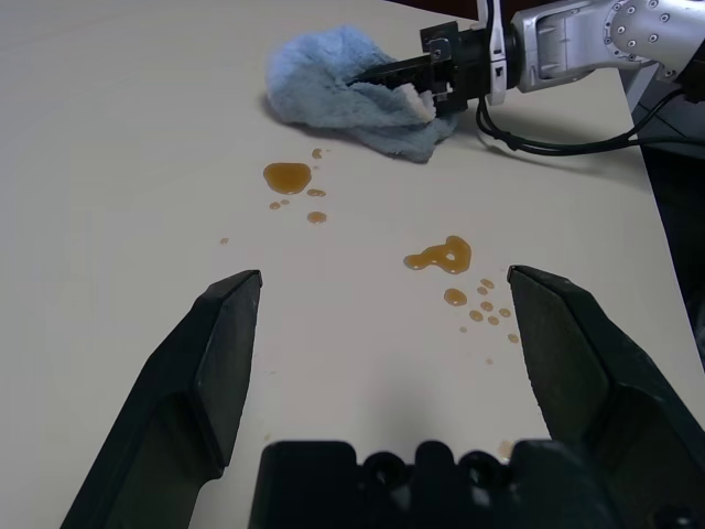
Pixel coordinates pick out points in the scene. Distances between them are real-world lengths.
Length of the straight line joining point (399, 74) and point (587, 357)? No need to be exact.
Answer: Somewhere around 30 centimeters.
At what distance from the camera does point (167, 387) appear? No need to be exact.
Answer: It's roughly 8 centimeters from the lens.
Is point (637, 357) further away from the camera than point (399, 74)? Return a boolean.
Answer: false
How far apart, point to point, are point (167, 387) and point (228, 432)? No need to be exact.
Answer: Looks like 2 centimeters.
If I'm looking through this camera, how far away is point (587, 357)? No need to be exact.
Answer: Looks like 8 centimeters.
